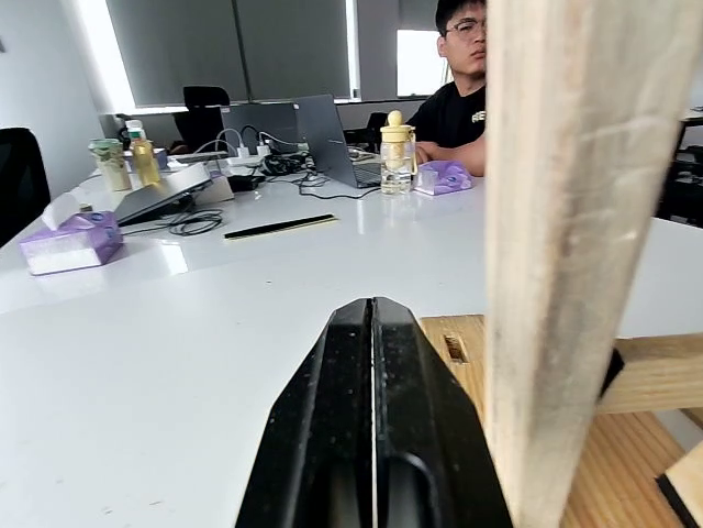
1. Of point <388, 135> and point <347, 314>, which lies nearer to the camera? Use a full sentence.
In this photo, of point <388, 135> and point <347, 314>, the one closer to the camera is point <347, 314>.
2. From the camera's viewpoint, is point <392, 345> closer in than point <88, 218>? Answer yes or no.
Yes
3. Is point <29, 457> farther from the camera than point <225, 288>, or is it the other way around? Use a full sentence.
Of point <29, 457> and point <225, 288>, the one farther from the camera is point <225, 288>.
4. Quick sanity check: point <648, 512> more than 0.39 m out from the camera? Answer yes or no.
No
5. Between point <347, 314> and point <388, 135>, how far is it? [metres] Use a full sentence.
In the real scene, point <388, 135> and point <347, 314> are separated by 0.798 m, point to point.
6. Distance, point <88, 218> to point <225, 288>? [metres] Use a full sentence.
The estimated distance from point <225, 288> to point <88, 218> is 0.312 m.
